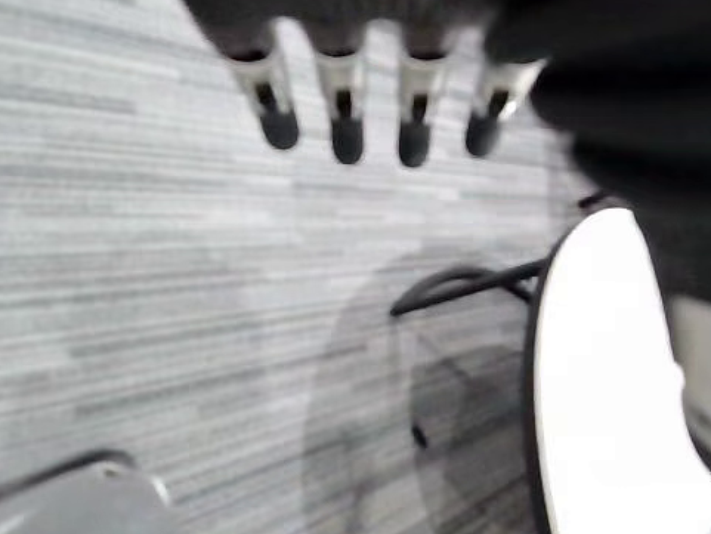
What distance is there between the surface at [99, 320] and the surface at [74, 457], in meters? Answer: roughly 0.152 m
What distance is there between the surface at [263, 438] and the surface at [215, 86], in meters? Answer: roughly 0.539 m
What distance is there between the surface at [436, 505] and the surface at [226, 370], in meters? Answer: roughly 0.414 m
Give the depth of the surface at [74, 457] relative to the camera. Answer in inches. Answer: It's 20.5 in away.
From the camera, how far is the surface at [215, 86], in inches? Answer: Roughly 28.6 in.
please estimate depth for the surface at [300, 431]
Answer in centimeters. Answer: It's about 65.7 cm away.
